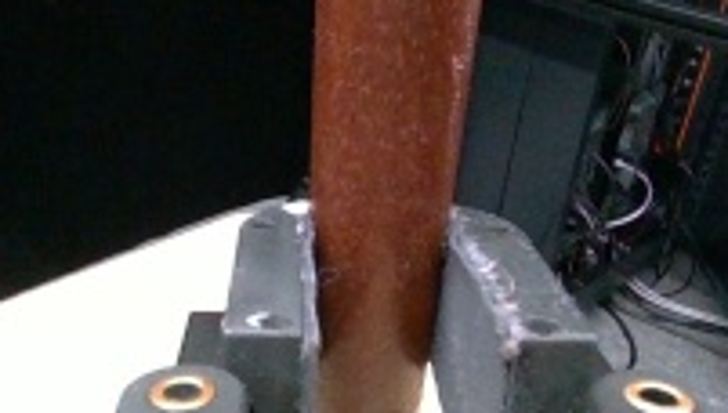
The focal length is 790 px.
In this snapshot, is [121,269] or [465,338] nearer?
[465,338]

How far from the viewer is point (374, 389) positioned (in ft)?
0.335

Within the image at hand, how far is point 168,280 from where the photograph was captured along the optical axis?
0.610m

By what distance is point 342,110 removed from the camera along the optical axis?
8.8 centimetres

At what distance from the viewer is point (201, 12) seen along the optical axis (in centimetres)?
127.3

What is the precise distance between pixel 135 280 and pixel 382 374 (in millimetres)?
538

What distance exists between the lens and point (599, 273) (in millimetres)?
1795

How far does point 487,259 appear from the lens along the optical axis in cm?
8.9

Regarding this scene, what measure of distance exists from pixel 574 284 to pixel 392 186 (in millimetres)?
1728

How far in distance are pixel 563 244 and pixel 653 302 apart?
0.379 m

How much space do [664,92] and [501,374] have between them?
1.970 metres

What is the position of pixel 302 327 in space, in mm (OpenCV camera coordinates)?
(-6, 12, 75)

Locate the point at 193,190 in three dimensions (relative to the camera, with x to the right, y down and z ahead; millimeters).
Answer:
(-311, -29, 1408)

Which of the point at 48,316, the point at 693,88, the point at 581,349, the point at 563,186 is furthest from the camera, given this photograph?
the point at 693,88

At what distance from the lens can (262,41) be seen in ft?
4.609

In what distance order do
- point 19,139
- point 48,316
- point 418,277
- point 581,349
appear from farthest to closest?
point 19,139 > point 48,316 > point 418,277 > point 581,349

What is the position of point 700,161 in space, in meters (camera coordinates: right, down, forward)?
(0.791, -0.107, 1.939)

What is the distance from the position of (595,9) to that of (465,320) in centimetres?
116.2

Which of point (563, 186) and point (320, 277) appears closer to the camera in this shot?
point (320, 277)

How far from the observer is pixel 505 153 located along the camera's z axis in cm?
153.9

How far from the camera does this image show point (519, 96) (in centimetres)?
147.1

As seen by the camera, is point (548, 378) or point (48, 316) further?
point (48, 316)

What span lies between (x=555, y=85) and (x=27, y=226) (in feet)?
3.014
